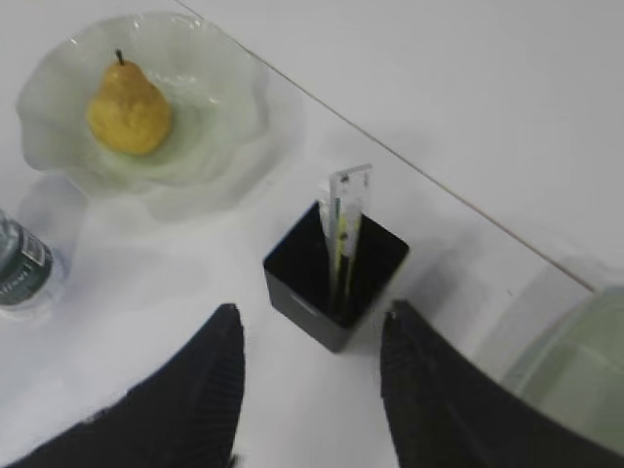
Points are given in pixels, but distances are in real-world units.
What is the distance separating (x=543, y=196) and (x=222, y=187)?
306 mm

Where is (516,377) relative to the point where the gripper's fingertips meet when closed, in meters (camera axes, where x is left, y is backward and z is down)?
(-0.137, -0.202, 0.083)

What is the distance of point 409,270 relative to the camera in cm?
42.3

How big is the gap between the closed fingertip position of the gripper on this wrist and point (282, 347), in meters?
0.285

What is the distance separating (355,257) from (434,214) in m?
0.130

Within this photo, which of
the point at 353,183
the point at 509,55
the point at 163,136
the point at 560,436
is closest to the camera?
the point at 560,436

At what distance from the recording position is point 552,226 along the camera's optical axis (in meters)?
0.444

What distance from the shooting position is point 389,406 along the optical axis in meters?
0.111

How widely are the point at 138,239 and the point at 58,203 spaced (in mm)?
90

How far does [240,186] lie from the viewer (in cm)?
46.2

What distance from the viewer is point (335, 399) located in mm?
376

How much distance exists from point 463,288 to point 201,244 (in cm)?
23.6

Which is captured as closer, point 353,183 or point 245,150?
point 353,183

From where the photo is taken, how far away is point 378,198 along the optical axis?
17.97 inches

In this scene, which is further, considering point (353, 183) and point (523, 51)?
point (523, 51)

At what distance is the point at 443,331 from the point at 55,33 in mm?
532

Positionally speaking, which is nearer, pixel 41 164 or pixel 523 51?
pixel 41 164

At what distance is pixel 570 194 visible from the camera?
0.459 metres

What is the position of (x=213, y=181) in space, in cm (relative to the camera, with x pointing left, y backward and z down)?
(9.8, -46.4, -3.3)

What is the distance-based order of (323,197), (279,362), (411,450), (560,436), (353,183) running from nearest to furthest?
(560,436)
(411,450)
(353,183)
(323,197)
(279,362)

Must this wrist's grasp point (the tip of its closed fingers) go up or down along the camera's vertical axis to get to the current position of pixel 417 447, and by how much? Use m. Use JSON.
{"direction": "down", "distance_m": 0.017}

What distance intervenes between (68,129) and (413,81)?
0.355 metres

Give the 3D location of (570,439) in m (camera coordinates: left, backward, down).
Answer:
(-0.035, -0.065, 0.030)

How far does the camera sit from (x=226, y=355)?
98 mm

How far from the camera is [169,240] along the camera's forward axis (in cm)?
43.6

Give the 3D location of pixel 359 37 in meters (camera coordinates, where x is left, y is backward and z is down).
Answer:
(-0.052, -0.551, -0.205)

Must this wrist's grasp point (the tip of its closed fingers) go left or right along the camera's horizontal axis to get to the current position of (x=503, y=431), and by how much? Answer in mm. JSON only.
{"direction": "right", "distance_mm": 27}
